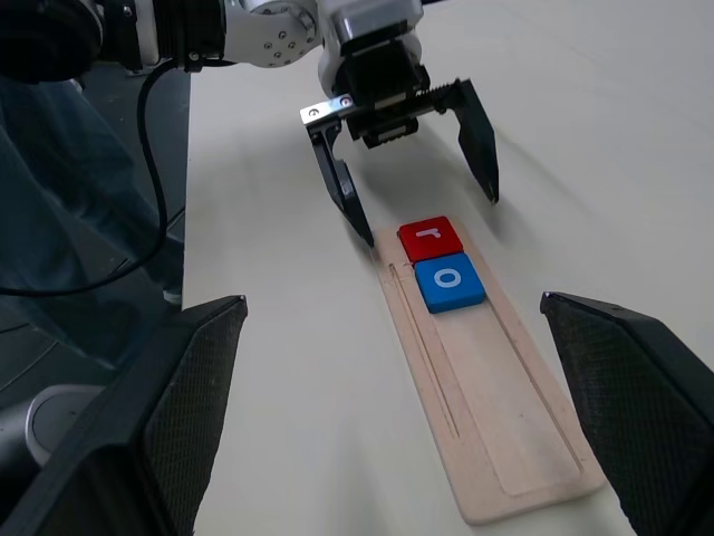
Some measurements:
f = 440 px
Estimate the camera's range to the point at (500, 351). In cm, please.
Close to 21.4cm.
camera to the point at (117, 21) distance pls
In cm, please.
Looks like 26.4cm.
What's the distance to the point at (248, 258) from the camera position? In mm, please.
The point at (248, 258) sits about 281mm away.
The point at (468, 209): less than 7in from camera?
No
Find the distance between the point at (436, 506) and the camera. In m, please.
Roughly 0.175m from the viewpoint.
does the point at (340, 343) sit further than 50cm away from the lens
No
